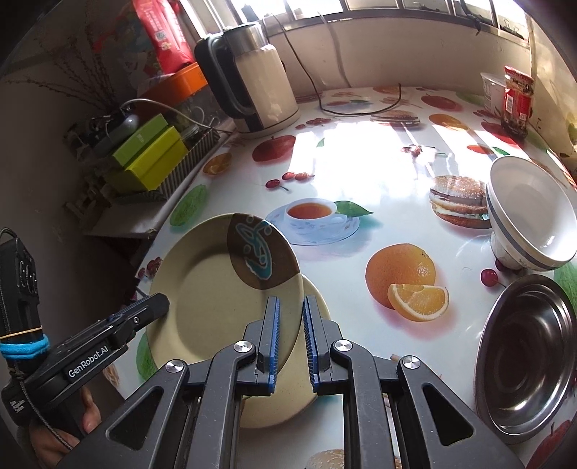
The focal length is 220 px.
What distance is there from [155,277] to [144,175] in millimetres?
316

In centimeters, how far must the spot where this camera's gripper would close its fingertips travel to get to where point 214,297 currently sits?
6.4

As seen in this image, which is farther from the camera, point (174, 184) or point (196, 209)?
point (174, 184)

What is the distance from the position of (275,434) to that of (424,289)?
17.2 centimetres

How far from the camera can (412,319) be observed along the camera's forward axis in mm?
149

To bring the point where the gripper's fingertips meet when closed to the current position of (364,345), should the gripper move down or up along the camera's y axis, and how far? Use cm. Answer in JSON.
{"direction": "down", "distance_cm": 4.1}

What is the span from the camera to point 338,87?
1.567ft

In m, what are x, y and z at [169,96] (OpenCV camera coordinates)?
(-0.292, -0.367, 0.397)

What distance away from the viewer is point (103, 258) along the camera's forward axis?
0.742 metres

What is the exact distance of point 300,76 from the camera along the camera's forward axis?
46.7 cm

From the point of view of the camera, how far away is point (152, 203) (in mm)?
424

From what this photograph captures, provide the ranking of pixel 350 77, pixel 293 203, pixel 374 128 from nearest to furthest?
pixel 293 203, pixel 374 128, pixel 350 77

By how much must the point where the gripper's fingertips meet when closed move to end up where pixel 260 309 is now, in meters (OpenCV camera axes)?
(-0.019, 0.005, 0.009)

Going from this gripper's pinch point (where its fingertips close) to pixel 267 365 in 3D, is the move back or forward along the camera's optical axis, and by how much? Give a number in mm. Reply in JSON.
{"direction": "back", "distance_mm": 56}

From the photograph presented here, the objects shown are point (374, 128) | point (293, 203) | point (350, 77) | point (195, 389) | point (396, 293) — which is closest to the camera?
point (195, 389)

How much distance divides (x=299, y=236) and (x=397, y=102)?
0.365 meters

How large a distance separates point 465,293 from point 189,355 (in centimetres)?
23.1

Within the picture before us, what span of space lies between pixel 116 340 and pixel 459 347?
23.5 centimetres

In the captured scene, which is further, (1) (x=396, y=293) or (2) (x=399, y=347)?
(1) (x=396, y=293)

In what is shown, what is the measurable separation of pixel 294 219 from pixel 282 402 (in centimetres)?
18.5

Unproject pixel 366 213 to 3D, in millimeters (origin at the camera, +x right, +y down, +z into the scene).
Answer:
(83, -33, 221)

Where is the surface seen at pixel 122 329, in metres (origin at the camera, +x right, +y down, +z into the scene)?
(-0.104, 0.053, 0.103)

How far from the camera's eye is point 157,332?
15.3 cm

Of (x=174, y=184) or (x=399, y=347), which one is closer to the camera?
(x=399, y=347)

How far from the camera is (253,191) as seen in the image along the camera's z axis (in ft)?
0.997

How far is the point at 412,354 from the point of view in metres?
0.134

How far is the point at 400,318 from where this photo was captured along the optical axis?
0.153m
